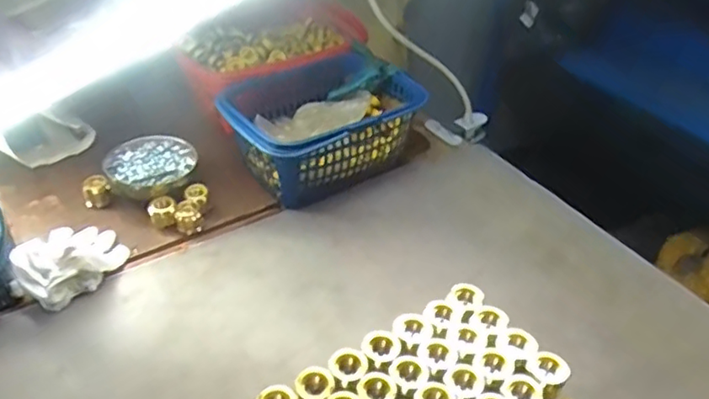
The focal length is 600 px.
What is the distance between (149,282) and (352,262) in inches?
8.75

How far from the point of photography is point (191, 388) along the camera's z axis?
546mm

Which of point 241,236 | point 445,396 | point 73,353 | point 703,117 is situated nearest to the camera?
point 445,396

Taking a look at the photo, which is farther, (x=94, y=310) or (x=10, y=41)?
(x=10, y=41)

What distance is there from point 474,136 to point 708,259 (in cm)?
80.0

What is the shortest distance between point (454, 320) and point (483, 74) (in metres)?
1.00

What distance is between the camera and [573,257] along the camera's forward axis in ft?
2.32

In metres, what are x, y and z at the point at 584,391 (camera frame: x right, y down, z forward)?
(0.215, 0.179, 0.562)

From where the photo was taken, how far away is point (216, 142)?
2.712ft

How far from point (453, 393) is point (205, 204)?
15.74 inches

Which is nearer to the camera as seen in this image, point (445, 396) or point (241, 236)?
point (445, 396)

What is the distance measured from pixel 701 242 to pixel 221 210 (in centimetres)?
117.0

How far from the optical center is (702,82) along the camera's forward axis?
1158 millimetres

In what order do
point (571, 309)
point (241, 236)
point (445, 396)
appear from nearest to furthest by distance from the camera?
point (445, 396), point (571, 309), point (241, 236)

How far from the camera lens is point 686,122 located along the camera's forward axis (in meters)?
1.19

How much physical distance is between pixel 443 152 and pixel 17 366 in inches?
22.95

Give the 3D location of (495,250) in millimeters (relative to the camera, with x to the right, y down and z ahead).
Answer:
(165, 60, 704)

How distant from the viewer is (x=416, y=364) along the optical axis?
1.629ft

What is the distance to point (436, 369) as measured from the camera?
50.3 centimetres

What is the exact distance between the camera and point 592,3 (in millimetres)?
1244

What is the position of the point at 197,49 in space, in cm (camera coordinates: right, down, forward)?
(-21.0, -20.1, 80.6)

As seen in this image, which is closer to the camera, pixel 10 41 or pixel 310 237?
pixel 310 237

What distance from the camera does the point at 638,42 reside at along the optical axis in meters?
1.22
